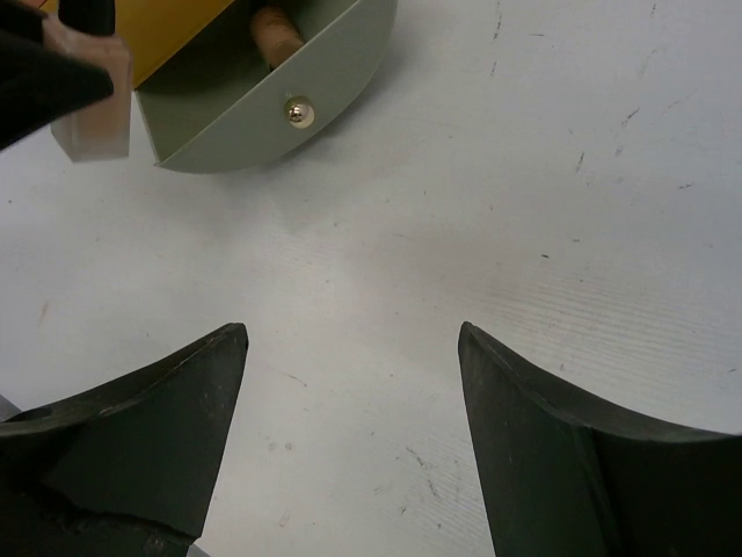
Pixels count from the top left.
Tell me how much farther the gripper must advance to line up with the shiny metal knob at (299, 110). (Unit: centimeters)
Along the tool axis, the shiny metal knob at (299, 110) sits beyond the tool tip by 23.0 cm.
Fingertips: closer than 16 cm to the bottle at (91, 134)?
no
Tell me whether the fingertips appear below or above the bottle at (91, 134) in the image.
The fingertips appear below the bottle at (91, 134) in the image.
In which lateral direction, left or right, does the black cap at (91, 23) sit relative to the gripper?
Horizontally, the black cap at (91, 23) is offset from the gripper to the left.
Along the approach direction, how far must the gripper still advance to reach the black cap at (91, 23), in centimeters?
The gripper's remaining advance to be level with the black cap at (91, 23) is 15.4 cm.
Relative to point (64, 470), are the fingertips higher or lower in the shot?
The fingertips are higher in the shot.
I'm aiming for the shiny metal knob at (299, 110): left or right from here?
In the photo, the shiny metal knob at (299, 110) is found to the left of the gripper.
